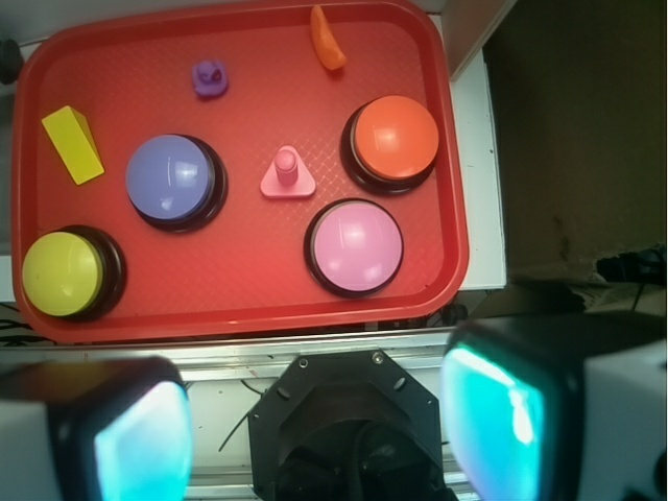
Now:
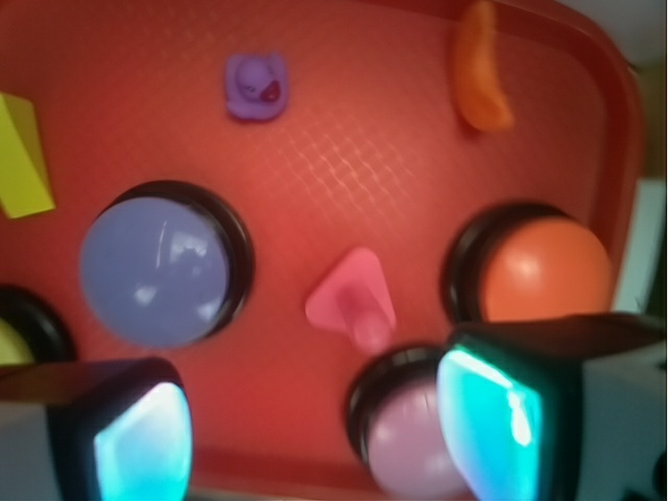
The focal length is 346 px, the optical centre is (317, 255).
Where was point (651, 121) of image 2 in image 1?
[447, 38]
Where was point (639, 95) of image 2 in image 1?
[432, 26]
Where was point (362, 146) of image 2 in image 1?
[275, 97]
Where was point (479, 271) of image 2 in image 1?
[352, 136]
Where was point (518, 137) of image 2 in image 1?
[363, 71]
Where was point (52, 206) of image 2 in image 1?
[103, 170]
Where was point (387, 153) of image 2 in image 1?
[290, 97]
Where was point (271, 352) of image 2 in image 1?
[248, 227]
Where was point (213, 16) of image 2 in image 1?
[180, 52]
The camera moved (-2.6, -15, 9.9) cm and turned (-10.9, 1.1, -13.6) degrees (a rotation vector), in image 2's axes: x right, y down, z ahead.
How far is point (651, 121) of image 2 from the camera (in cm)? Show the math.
In image 1: (447, 38)
Lens distortion: too large to triangulate
Depth by eye: about 17.8 cm
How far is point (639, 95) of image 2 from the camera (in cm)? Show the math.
In image 1: (432, 26)
Lens distortion: too large to triangulate
Depth by eye: about 17.4 cm
